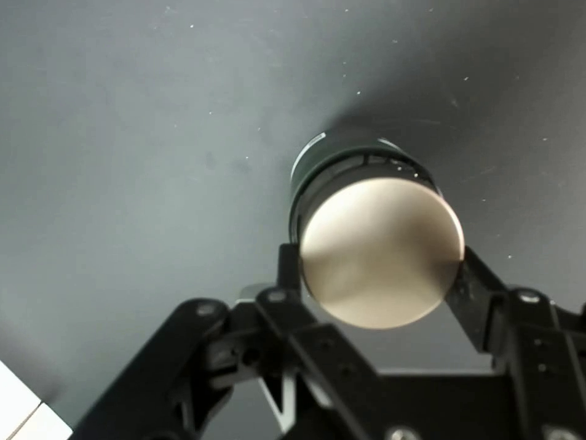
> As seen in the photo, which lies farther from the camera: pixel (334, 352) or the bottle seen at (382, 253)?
bottle seen at (382, 253)
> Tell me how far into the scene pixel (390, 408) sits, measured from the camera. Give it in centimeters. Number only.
7.4
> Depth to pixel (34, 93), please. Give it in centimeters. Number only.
32.1
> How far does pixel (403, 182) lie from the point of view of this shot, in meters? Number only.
0.144
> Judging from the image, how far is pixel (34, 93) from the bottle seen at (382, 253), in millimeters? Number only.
291
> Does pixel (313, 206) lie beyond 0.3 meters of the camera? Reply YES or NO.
NO.
